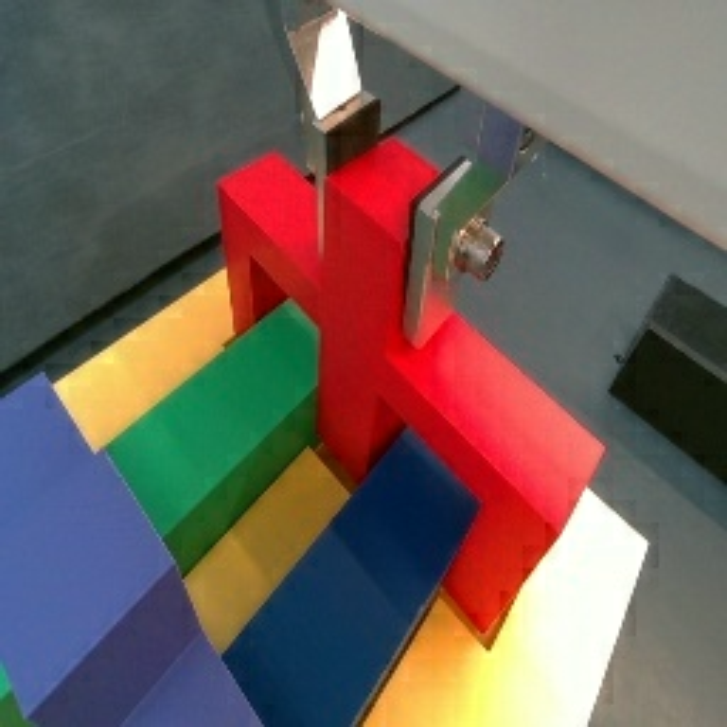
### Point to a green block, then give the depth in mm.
(245, 427), 169 millimetres

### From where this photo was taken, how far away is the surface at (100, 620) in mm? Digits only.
87

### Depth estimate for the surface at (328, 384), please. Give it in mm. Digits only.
173

